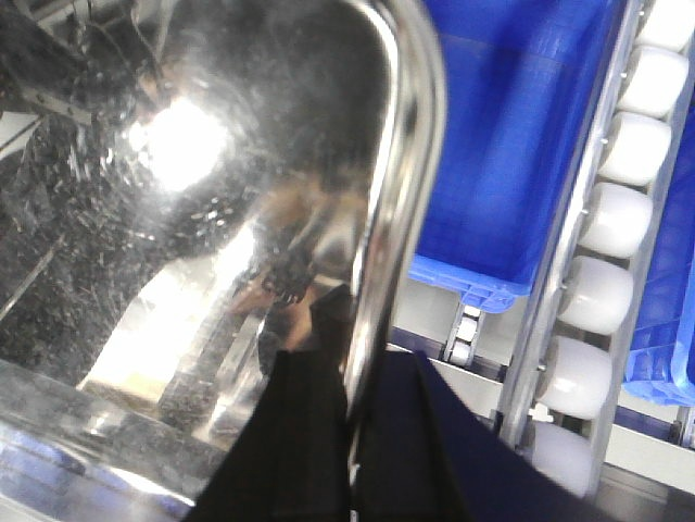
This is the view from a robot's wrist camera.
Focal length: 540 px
Under 0.06 m from the camera, point <294, 287>? Answer: no
Report the depth value at point <152, 27>. Give it in meters. Roughly is fine. Answer: 0.15
How far into the scene is point <395, 121>, counting from the camera? Give it in meters. Roughly is fine. Answer: 0.13
